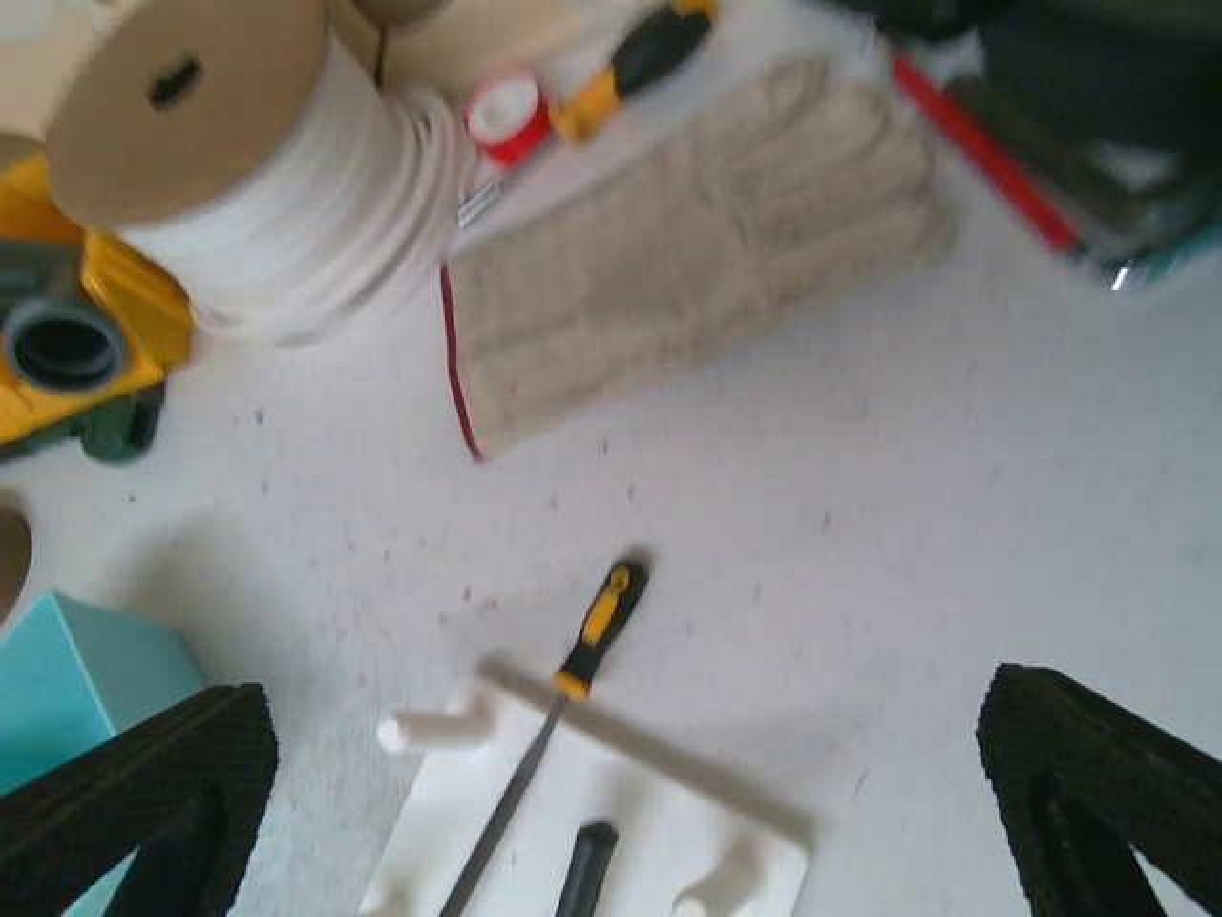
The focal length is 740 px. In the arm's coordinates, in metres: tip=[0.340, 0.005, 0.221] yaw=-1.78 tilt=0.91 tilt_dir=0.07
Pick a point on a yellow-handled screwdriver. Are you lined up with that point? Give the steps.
Yellow-handled screwdriver: at (604, 619)
Spot straight below the gripper: (809, 744)
Error right in the image ≈ -0.077 m
Error up in the image ≈ 0.049 m
Image right, in the arm's axes = (cos(yaw), sin(yaw)) = (cos(-1.78), sin(-1.78)) = (-0.208, -0.978)
Image up, in the arm's axes = (-sin(yaw), cos(yaw)) = (0.978, -0.208)
Move = error right × image right + error up × image up = -0.077 × (-0.208, -0.978) + 0.049 × (0.978, -0.208) = (0.064, 0.065) m
Target = tip + move = (0.340, 0.005) + (0.064, 0.065) = (0.404, 0.070) m
Length of the move = √(0.064² + 0.065²) = 0.091 m
Lined up (within 0.02 m)? 0.091 ≥ 0.02, so no
